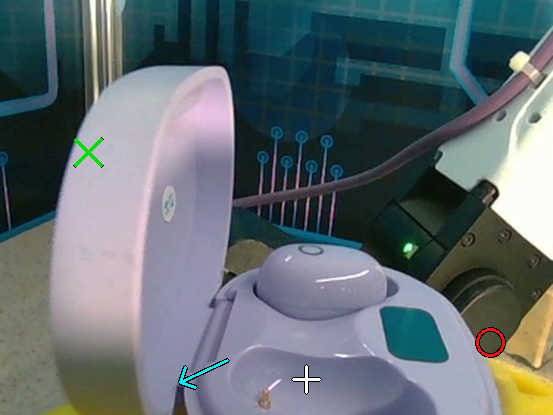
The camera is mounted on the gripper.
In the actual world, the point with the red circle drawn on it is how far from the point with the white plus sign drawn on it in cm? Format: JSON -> {"answer_cm": 18.5}
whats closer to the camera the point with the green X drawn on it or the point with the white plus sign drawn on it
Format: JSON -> {"answer": "point with the green X drawn on it"}
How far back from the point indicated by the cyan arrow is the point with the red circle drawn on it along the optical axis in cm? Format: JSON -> {"answer_cm": 16.4}
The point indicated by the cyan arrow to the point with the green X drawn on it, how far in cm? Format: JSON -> {"answer_cm": 3.1}
